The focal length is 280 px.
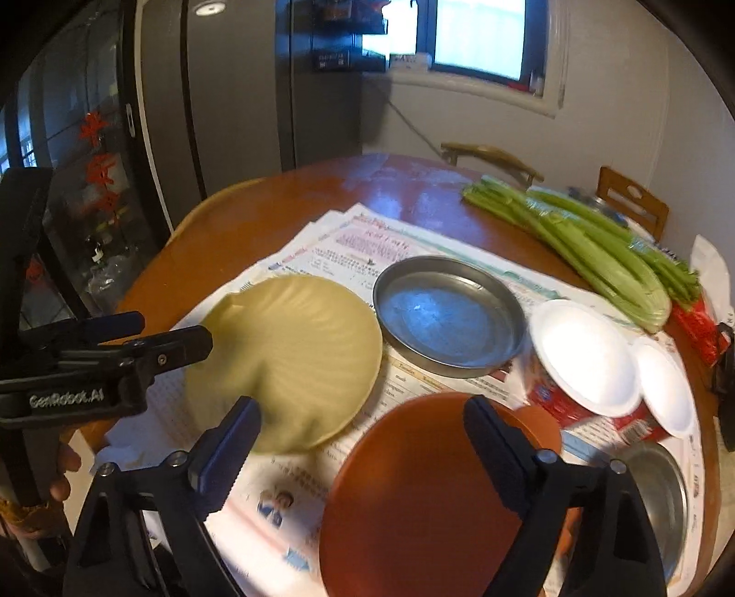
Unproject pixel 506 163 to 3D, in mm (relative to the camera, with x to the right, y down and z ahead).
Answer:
(636, -712, 1008)

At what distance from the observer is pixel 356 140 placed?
1.200 m

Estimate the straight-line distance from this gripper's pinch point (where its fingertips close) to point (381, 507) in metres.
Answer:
0.068

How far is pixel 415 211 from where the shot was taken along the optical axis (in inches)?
15.60

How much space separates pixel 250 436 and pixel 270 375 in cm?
10.0

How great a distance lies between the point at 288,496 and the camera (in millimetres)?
139

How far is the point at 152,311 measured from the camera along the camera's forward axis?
237mm

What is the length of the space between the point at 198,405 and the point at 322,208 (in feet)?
1.076

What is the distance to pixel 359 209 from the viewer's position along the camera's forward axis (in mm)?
389

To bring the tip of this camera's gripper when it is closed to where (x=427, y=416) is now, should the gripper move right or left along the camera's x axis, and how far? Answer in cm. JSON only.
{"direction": "right", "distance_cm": 3.6}

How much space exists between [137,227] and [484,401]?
6.230 feet

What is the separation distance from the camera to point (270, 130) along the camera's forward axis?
2.328 feet

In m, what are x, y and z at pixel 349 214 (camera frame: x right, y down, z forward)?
(-0.021, -0.150, 0.376)

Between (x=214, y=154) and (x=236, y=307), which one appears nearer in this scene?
(x=236, y=307)

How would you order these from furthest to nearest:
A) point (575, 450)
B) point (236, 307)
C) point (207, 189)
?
point (207, 189) > point (236, 307) > point (575, 450)

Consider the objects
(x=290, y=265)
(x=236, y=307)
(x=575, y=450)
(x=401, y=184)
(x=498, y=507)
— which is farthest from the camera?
(x=401, y=184)

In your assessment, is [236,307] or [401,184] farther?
[401,184]

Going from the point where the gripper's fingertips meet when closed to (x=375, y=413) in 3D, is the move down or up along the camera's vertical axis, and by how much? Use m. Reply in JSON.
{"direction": "down", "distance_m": 0.025}

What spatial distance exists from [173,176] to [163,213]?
326 millimetres

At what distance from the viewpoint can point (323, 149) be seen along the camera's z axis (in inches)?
38.54

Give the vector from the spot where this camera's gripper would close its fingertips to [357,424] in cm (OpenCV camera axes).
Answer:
(-0.6, 3.0, 4.6)

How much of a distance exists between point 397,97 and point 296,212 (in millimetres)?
1132

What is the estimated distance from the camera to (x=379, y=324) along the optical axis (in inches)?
8.39

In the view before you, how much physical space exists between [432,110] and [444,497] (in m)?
1.423

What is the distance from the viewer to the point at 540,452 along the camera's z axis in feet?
0.219

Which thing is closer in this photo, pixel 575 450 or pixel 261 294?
pixel 575 450

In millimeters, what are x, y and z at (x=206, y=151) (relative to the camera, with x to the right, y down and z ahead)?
(-634, -681, 845)
